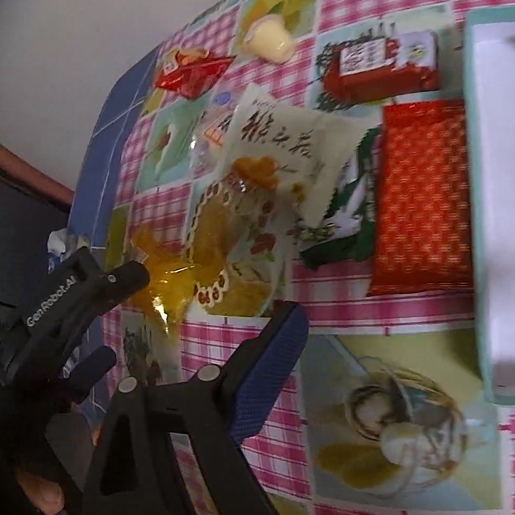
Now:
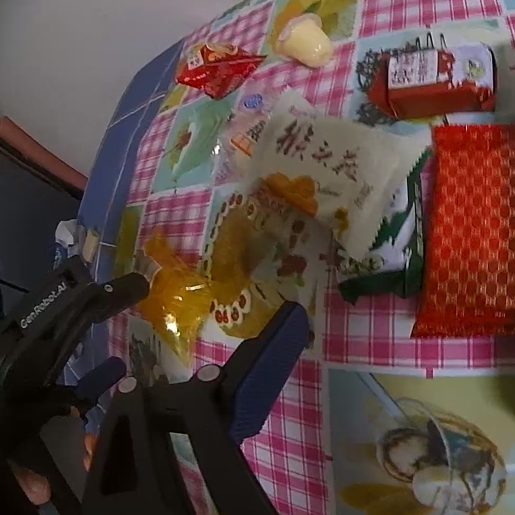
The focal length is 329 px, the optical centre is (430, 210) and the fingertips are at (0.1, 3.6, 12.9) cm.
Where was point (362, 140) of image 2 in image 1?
[316, 123]
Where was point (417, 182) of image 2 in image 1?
[368, 157]
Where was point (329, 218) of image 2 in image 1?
[288, 192]
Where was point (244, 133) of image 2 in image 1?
[215, 127]
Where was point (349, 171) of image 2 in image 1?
[304, 150]
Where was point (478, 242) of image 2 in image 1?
[423, 206]
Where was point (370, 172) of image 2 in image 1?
[323, 150]
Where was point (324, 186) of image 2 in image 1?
[282, 164]
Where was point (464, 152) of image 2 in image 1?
[410, 128]
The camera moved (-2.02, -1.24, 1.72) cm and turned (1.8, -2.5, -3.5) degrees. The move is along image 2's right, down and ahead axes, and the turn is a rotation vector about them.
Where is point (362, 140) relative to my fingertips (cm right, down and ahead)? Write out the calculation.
Same point in image 1: (316, 123)
Lens distortion: too large to triangulate
Estimated depth ≈ 15.7 cm
Right of the camera = (x − centre x) × depth / focal length = (362 − 430) × 15.7 / 329 = -3.2 cm
Down from the camera = (y − centre y) × depth / focal length = (140 − 210) × 15.7 / 329 = -3.3 cm
Offset = (right, down, depth) − fingertips = (-3.2, -3.3, 15.7) − (0.1, 3.6, 12.9) = (-3.3, -6.9, 2.8) cm
Would closing now pinch that exact spot? no
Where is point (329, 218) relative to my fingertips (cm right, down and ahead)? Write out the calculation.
Same point in image 1: (288, 192)
Lens distortion: too large to triangulate
Estimated depth ≈ 14.8 cm
Right of the camera ≈ -4.7 cm
Down from the camera ≈ 0.4 cm
Offset = (right, down, depth) − fingertips = (-4.7, 0.4, 14.8) − (0.1, 3.6, 12.9) = (-4.8, -3.2, 1.9) cm
Would closing now pinch that exact spot? no
